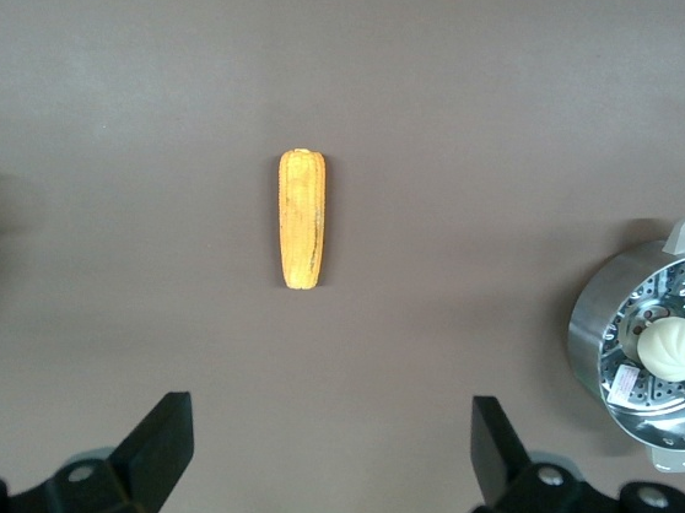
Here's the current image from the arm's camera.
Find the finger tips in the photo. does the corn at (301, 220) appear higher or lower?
higher
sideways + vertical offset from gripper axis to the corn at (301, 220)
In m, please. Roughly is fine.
0.06 to the left / 0.03 up
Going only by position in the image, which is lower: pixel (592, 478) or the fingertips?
pixel (592, 478)
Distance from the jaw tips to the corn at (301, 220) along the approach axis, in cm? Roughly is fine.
35
